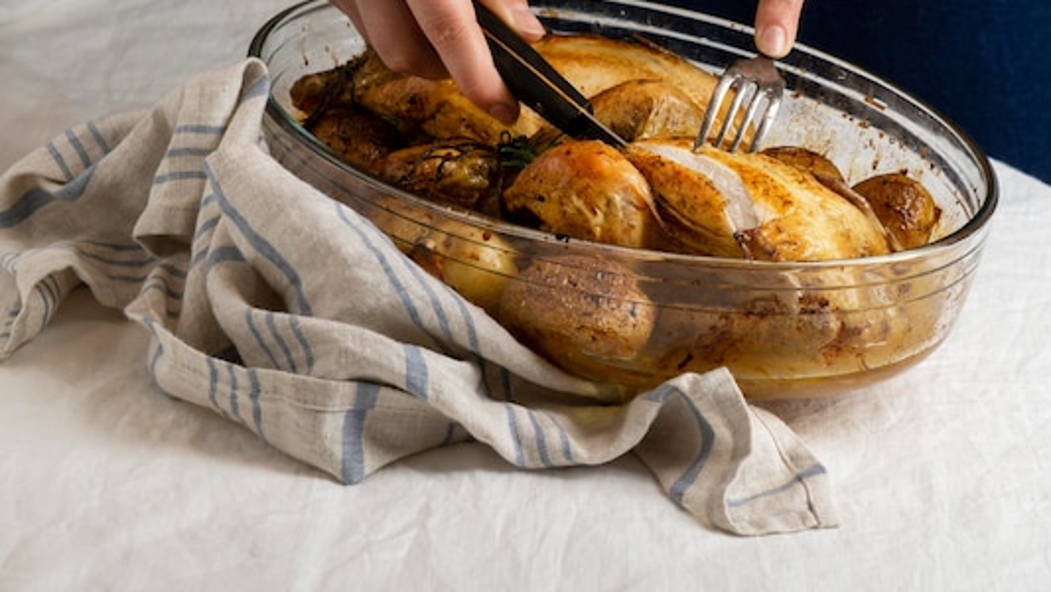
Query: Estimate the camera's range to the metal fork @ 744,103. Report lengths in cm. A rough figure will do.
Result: 116 cm
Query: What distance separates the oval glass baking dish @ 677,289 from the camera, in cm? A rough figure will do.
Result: 101 cm
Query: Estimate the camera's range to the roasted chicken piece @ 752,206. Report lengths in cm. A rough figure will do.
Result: 104 cm
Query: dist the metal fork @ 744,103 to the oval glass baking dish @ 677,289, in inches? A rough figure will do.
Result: 7 in
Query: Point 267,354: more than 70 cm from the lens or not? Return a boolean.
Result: true
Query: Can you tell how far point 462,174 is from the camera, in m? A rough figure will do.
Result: 1.08 m
